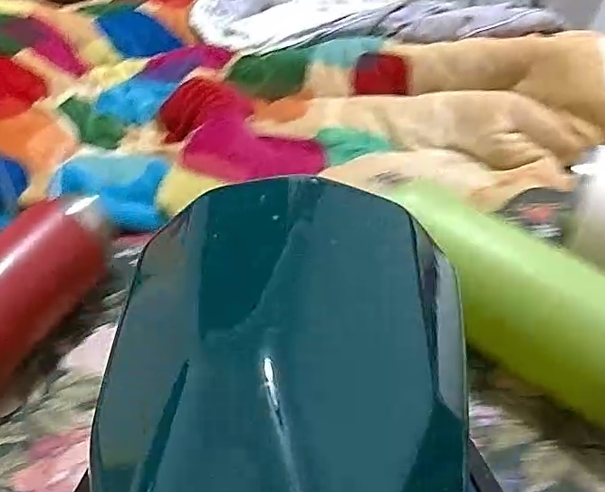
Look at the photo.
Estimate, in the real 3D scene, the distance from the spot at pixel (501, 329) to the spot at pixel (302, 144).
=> Estimated: 17.0 inches.
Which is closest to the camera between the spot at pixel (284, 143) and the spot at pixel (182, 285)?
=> That's the spot at pixel (182, 285).
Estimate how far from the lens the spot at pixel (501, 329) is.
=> I'd estimate 9.6 inches.
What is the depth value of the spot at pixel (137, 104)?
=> The depth is 28.8 inches.
